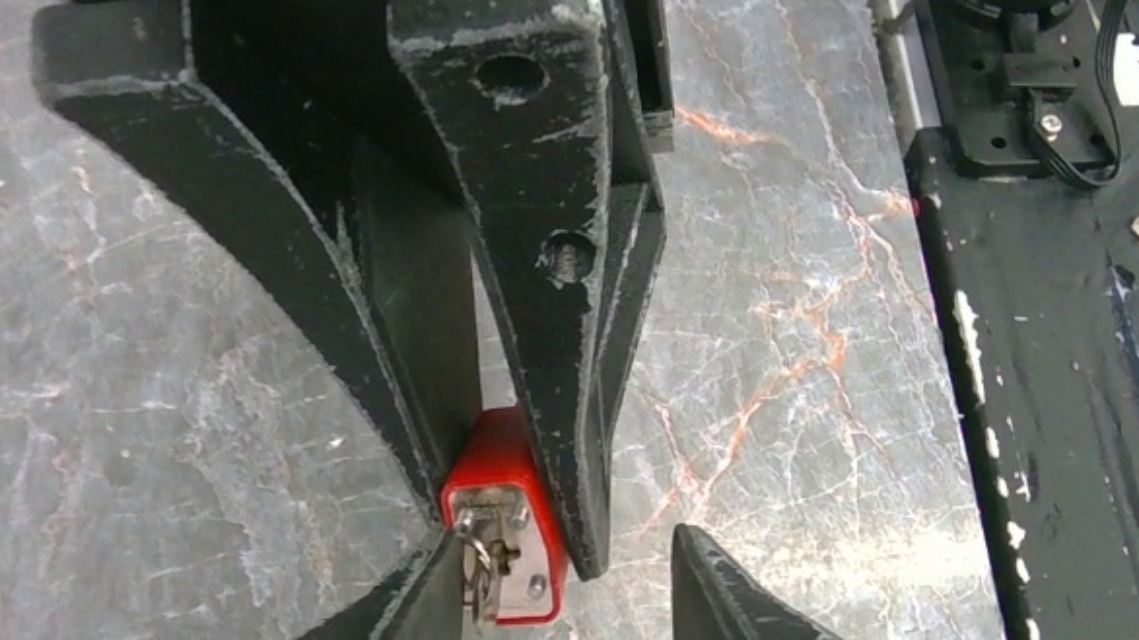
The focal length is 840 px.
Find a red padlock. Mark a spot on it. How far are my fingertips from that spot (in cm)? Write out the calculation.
Where the fingertips would meet: pixel (563, 547), depth ~ 14.9 cm
Red padlock: pixel (496, 502), depth ~ 15.1 cm
Ahead = object depth - fingertip depth = 15.1 - 14.9 = 0.2 cm
Right of the fingertips ~ -1.2 cm
Down from the fingertips ~ -0.8 cm
Straight-line distance = sqrt(ahead**2 + right**2 + down**2) = sqrt(0.2**2 + (-1.2)**2 + (-0.8)**2) = 1.5 cm
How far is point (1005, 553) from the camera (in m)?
0.29
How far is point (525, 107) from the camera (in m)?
0.10
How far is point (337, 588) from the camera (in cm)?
28.0
